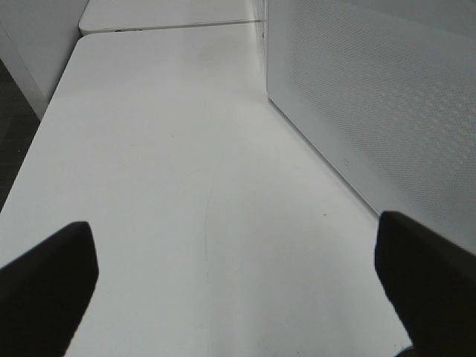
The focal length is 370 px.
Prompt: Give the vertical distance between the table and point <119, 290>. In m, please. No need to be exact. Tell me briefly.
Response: Its height is 0.00 metres.

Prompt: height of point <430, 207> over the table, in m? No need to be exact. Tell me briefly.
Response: Its height is 0.07 metres.

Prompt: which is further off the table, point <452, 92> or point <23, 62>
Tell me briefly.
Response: Point <452, 92> is higher.

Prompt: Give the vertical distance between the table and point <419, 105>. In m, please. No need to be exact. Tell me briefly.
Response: Its height is 0.15 metres.

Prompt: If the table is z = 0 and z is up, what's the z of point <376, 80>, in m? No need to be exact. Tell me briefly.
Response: Its height is 0.15 metres.

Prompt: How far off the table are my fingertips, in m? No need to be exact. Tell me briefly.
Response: The drop is 0.23 metres.

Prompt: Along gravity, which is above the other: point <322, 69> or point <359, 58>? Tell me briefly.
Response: Point <359, 58> is higher.

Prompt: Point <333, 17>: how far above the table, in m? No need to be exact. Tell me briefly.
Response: Its height is 0.17 metres.

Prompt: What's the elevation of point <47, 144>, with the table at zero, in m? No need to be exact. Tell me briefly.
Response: Its height is 0.00 metres.

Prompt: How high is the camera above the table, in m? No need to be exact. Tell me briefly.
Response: The camera is at 0.35 metres.

